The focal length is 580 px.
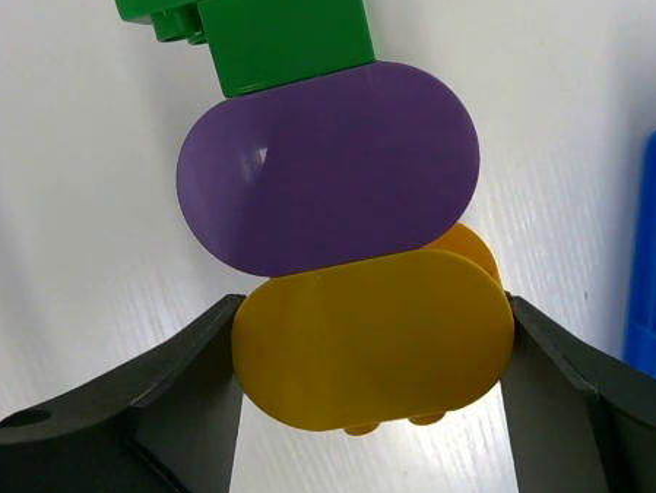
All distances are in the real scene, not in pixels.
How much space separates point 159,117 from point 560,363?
7.99 inches

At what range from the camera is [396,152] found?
110 millimetres

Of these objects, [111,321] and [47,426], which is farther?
[111,321]

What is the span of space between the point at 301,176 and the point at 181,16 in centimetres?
3.9

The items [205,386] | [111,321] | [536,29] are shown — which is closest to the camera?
[205,386]

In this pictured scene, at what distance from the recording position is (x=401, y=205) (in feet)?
0.371

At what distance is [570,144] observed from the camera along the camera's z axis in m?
0.238

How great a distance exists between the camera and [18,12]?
24.5 centimetres

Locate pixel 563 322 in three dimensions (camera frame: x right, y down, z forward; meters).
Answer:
(0.105, 0.034, 0.250)

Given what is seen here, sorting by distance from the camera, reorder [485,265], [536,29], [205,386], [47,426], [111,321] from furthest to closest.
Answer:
[111,321], [536,29], [485,265], [205,386], [47,426]

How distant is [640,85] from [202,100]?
18.8 cm

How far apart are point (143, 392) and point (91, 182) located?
18.7 centimetres

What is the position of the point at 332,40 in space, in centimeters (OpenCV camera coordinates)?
(0.1, -3.9, 10.7)

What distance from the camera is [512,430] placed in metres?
0.128

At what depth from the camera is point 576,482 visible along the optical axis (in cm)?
8.6

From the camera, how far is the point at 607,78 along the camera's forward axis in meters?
0.233

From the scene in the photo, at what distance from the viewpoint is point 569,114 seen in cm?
23.6

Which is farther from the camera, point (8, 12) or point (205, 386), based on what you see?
point (8, 12)

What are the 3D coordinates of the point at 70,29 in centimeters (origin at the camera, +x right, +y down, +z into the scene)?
(-10.6, -9.0, 24.5)

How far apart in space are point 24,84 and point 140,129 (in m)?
0.052

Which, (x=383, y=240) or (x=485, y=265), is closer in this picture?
(x=383, y=240)

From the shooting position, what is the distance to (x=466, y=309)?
11.8cm

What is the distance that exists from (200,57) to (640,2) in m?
0.188
